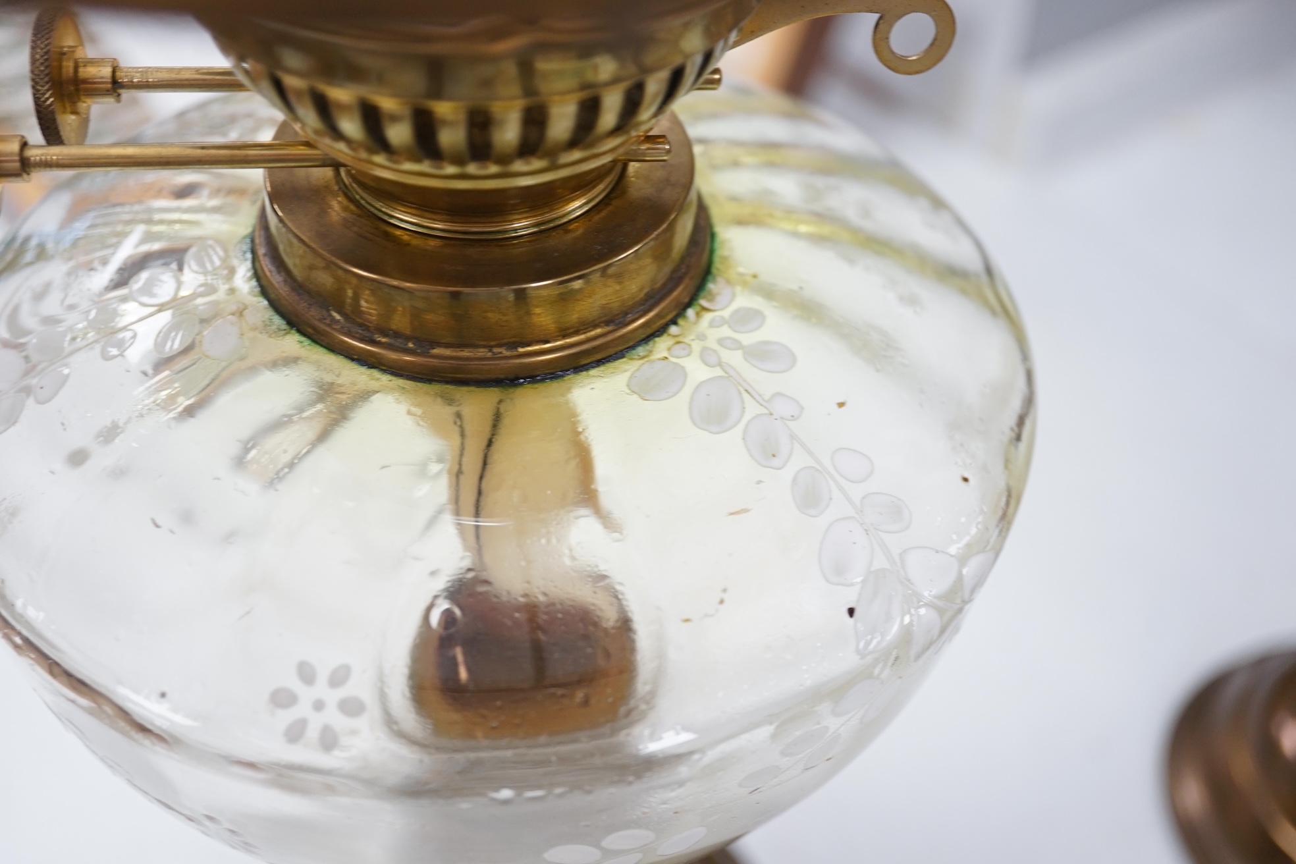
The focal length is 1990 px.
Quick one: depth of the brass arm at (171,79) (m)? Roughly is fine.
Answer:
Somewhere near 0.30 m.
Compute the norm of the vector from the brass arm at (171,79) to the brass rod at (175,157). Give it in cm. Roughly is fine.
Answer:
2 cm
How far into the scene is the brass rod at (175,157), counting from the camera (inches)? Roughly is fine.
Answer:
I'd estimate 11 in.
